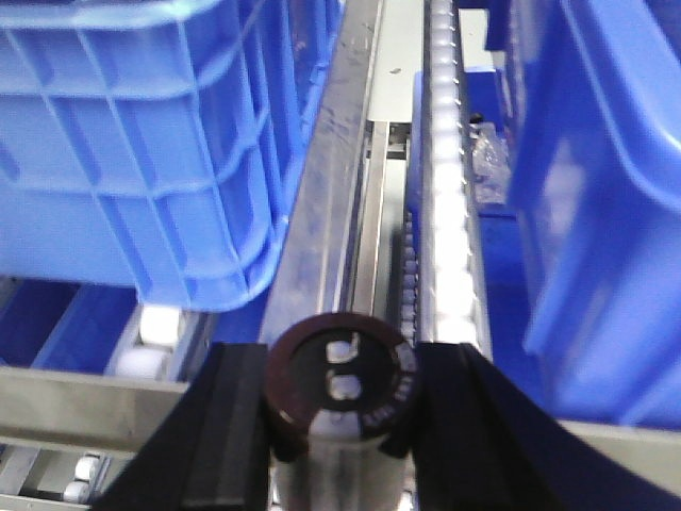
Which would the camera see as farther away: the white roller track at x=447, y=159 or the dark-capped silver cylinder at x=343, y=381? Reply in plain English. Looks like the white roller track.
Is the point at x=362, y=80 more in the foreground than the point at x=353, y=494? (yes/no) No.
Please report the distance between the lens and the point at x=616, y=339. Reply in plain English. Roughly 195 mm from the viewpoint.
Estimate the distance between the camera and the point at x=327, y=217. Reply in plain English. It's about 324 mm away.
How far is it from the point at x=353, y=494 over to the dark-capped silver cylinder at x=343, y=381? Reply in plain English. They're about 20 mm apart.
